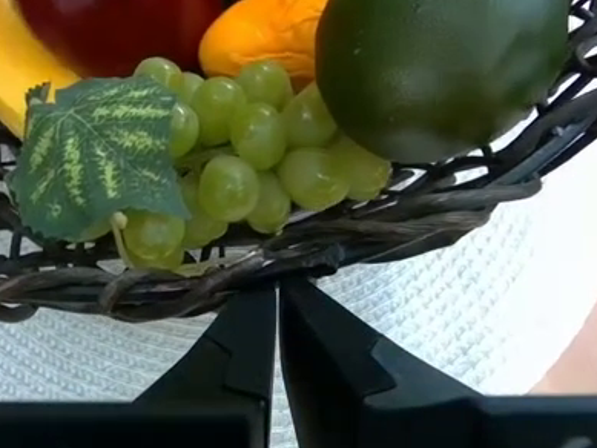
how much deeper in the frame is pixel (241, 118) than the dark avocado at (439, 40) Answer: 0.029m
how far between the dark avocado at (439, 40) and the leaf at (105, 155) Answer: 0.089m
Please tell me whether pixel (112, 135) or pixel (249, 200) is farther from the camera. Answer: pixel (249, 200)
Checking: how far is pixel (398, 313) from my camera right now? Answer: 0.203m
Determine whether the leaf at (105, 155) is located at a distance greater than 0.092m from the camera. Answer: yep
what depth is pixel (105, 178) at Answer: 0.126m
